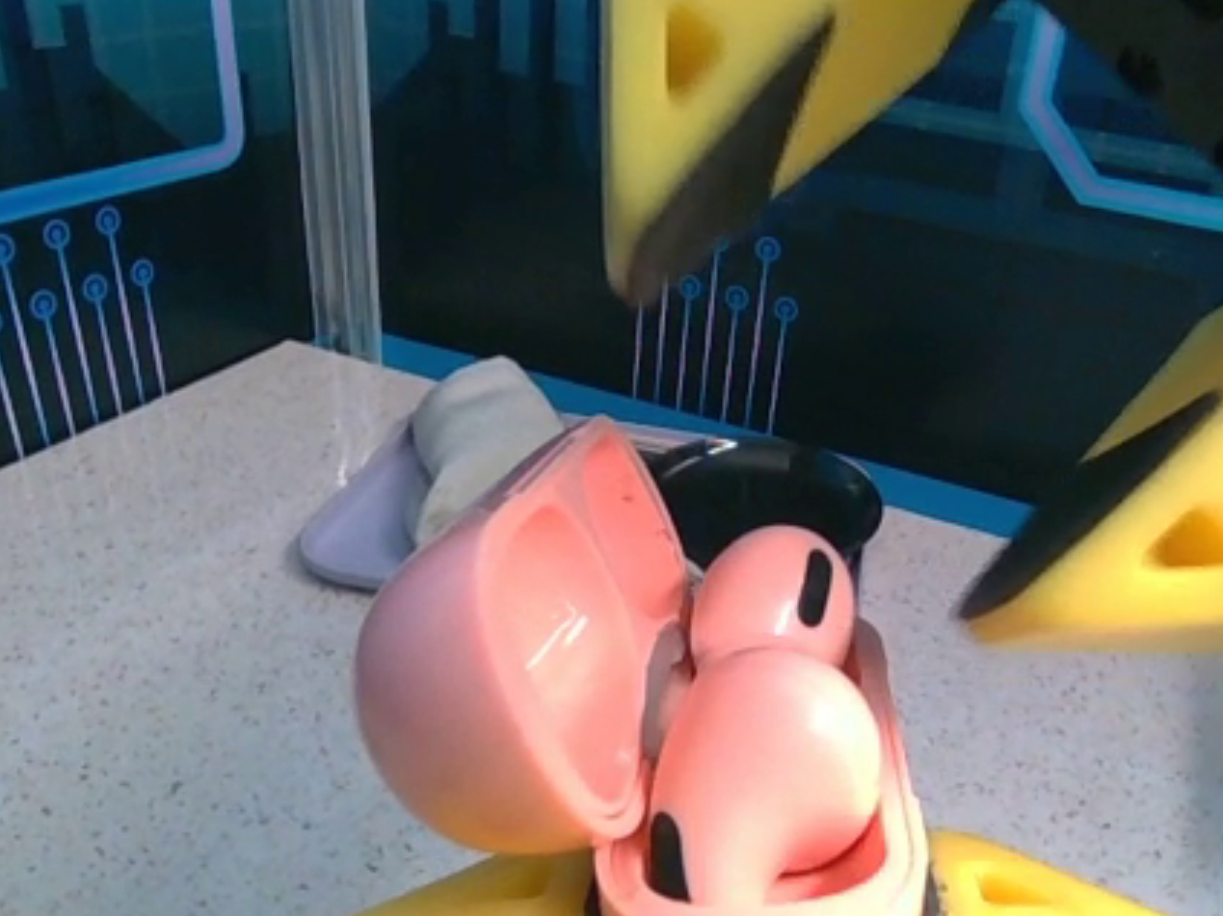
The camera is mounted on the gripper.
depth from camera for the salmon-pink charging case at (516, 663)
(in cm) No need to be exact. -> Maybe 7 cm.
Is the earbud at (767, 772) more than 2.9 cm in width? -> No
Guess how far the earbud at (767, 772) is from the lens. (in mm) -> I'd say 76 mm.
